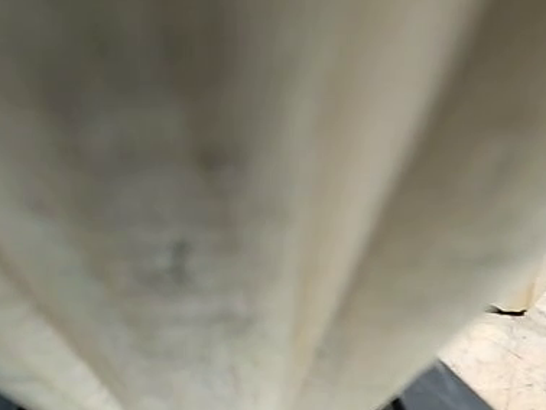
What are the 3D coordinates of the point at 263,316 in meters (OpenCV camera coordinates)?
(-0.001, 0.013, 0.051)

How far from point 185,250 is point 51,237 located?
14 millimetres

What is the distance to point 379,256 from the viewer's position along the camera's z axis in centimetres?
5.0

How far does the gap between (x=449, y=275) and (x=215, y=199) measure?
0.029m

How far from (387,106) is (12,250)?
40mm

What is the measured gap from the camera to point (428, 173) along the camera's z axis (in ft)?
0.149

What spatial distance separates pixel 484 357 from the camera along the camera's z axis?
6.63 inches

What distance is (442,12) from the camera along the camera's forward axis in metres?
0.040

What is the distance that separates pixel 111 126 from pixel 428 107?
0.028 meters

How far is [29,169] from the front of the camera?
4.0 cm

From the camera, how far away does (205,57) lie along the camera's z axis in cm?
3.8

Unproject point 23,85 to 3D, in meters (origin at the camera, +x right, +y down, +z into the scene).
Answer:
(-0.022, -0.010, 0.037)

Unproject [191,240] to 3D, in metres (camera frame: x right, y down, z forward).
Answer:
(-0.008, 0.004, 0.044)

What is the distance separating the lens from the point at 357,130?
0.042 m

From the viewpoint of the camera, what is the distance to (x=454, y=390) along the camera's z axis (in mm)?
66

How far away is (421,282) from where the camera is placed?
5.3 cm
